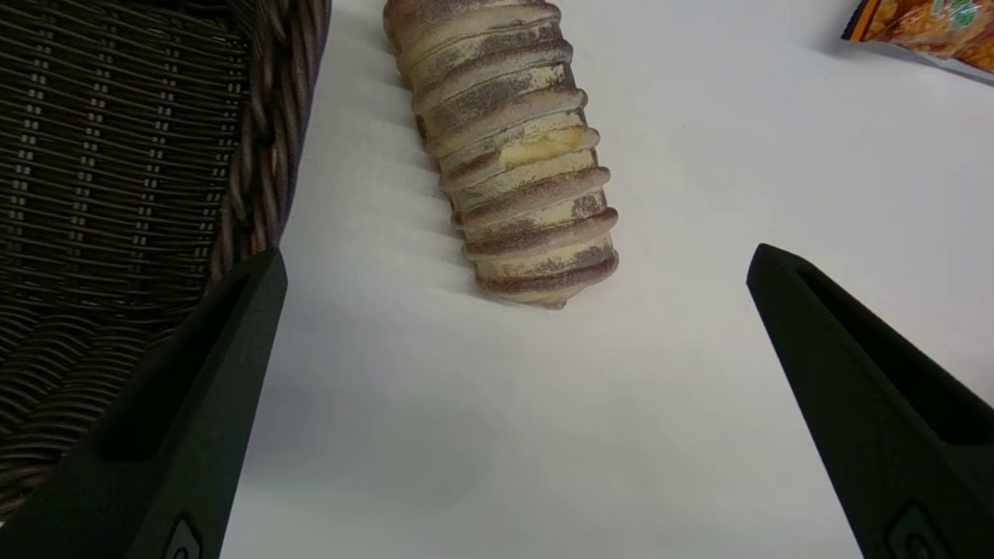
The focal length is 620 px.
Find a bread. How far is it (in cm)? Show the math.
Location: (473, 22)
Edge pixels: (424, 146), (583, 92)
Apparent span = sqrt((583 - 424)^2 + (146 - 92)^2) = 168 px
Physical span ≈ 6.7 cm
Depth = focal length * physical span / apparent span = 620 * 6.7 / 168 = 24.7 cm
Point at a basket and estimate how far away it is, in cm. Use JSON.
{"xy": [90, 65], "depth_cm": 24.0}
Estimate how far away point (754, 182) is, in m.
0.301
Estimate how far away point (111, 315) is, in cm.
24.2
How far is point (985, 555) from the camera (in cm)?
6.5
